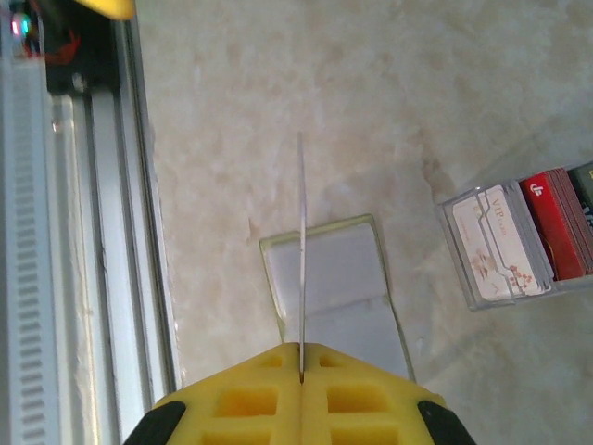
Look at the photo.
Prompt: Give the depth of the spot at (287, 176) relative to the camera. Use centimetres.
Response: about 36 cm

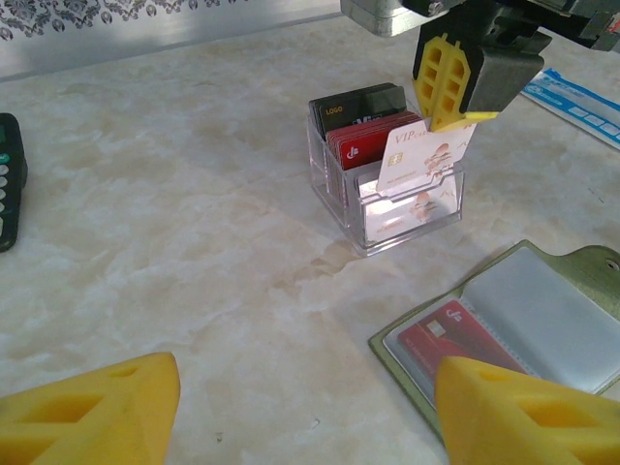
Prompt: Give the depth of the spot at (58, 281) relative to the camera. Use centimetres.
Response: about 29 cm

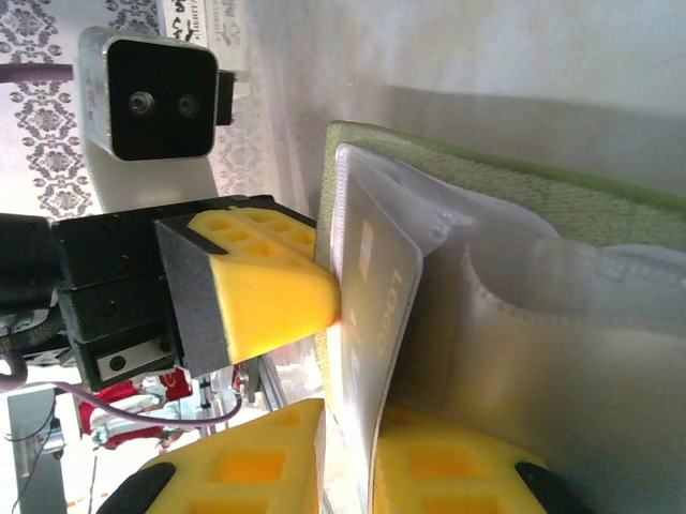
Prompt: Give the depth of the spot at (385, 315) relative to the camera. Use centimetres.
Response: about 9 cm

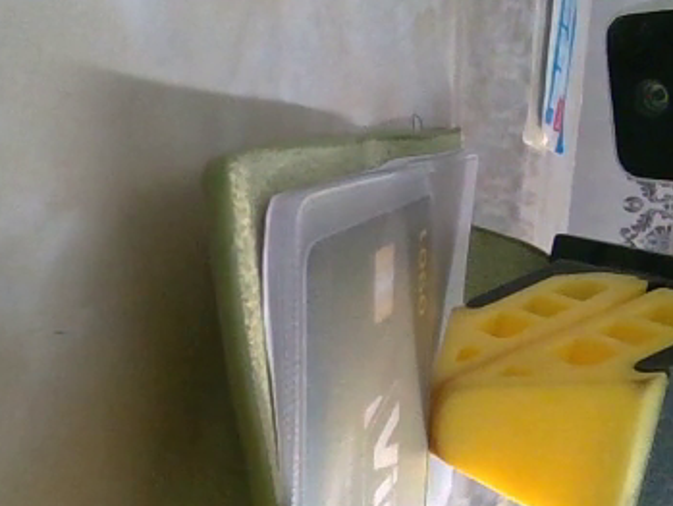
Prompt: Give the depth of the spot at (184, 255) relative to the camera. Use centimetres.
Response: about 9 cm

